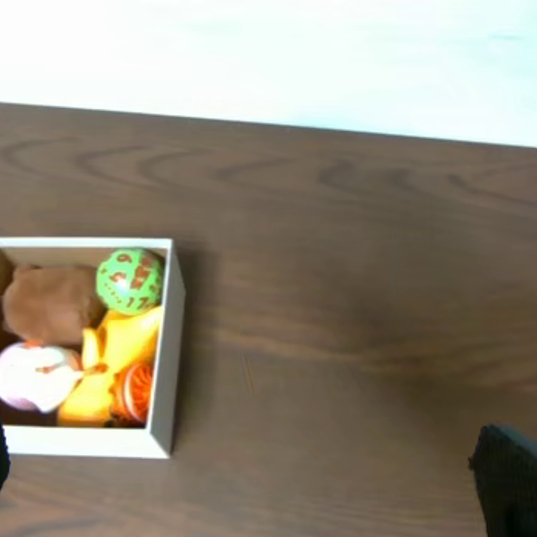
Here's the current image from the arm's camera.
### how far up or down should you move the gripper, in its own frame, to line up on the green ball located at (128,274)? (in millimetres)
down 119

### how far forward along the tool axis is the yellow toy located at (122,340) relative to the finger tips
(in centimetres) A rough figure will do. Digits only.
33

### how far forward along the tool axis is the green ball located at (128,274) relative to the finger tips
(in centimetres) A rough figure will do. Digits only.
35

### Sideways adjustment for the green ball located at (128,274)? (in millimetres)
left 101

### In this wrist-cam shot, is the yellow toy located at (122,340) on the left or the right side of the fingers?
left

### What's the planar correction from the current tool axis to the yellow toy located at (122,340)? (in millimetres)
left 109, then down 180

